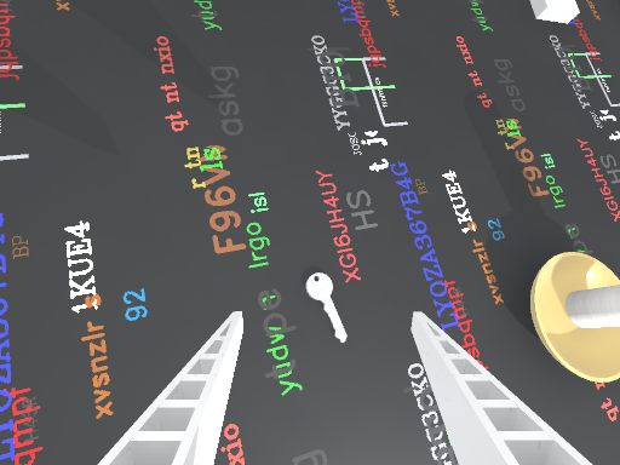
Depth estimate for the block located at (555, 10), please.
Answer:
approx. 15.8 inches
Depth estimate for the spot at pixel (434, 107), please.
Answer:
approx. 13.1 inches
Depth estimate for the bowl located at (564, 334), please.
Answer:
approx. 11.4 inches
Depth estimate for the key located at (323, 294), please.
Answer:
approx. 9.9 inches
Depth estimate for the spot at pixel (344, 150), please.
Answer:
approx. 11.6 inches
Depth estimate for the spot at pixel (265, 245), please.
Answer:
approx. 10.0 inches
